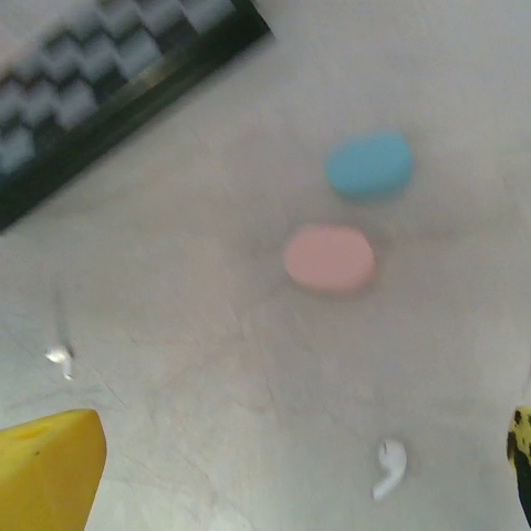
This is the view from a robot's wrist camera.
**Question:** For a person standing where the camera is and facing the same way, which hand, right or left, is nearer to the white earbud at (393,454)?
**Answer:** Right.

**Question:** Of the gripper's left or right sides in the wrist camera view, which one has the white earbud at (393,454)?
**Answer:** Right.

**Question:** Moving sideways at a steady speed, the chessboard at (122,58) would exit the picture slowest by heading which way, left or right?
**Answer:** Right.

